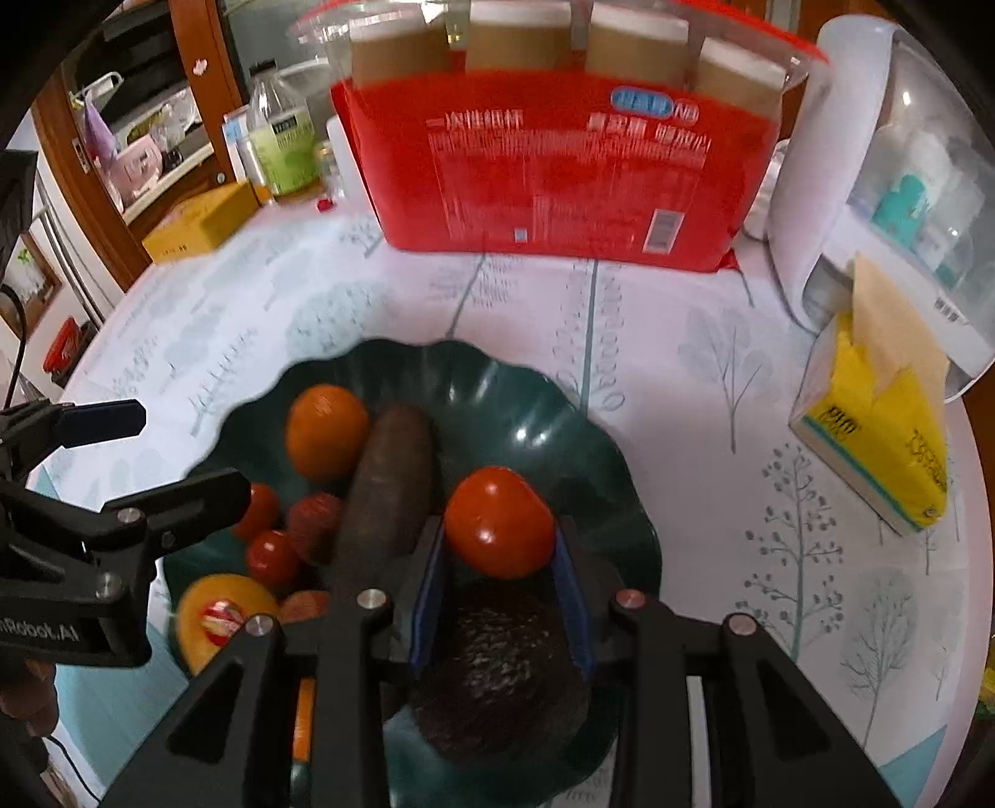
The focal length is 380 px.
Farther one, the red tomato at <499, 526> or the dark green plate?
[A] the red tomato
[B] the dark green plate
[B]
Determine the physical width of the red tomato at <499, 526>. I need it in cm.
3.6 cm.
How far would I have to move to get from the red tomato at <499, 526> to the dark green plate at <495, 413> in a straight line?
[A] 4.0 cm
[B] 8.1 cm
[C] 2.0 cm
[B]
